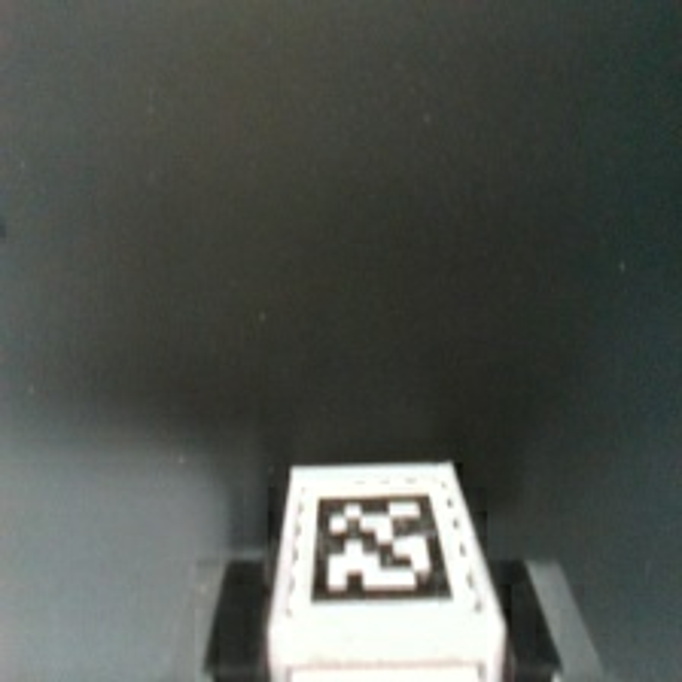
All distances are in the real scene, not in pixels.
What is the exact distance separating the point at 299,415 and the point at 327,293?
1.4 cm

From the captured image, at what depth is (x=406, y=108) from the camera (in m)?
0.089

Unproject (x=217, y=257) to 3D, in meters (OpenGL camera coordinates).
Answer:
(-0.024, 0.008, -0.089)

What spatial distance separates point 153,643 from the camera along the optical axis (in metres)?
0.096

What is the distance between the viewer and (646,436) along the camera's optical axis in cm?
9.9

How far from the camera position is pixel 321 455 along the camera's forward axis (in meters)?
0.094

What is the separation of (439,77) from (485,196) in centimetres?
1.5

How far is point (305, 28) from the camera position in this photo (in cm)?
8.6

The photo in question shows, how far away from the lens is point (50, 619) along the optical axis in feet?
0.307

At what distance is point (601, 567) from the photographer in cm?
10.1

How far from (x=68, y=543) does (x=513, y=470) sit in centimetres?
8.7

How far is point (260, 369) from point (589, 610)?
75 millimetres

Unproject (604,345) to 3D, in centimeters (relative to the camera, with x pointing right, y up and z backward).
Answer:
(5.2, -0.1, -9.6)

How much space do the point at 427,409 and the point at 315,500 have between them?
1.09 inches

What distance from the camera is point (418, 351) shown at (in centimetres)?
9.4

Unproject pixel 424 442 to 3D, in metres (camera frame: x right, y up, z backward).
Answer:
(0.016, -0.012, -0.096)

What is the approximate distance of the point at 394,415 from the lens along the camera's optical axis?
3.72 inches

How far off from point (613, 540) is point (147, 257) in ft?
0.323
